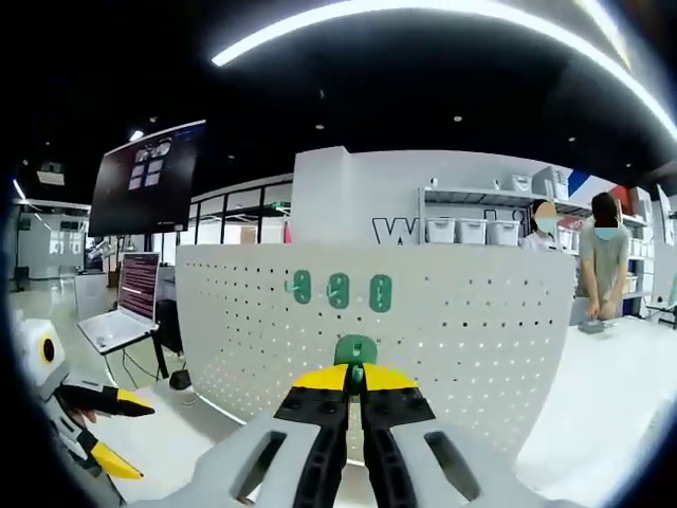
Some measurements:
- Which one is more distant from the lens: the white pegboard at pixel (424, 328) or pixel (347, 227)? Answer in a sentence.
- Comparing how far the white pegboard at pixel (424, 328) and pixel (347, 227) are from the camera, the farther is pixel (347, 227).
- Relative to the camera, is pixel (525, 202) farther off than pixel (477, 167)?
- no
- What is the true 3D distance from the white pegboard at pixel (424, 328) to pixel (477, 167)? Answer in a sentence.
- The Euclidean distance from the white pegboard at pixel (424, 328) to pixel (477, 167) measures 2955 mm.
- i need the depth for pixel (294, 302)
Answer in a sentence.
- Seen from the camera, pixel (294, 302) lies at a depth of 292 mm.
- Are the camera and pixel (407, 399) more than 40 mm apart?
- yes
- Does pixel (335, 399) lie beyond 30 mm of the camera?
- yes
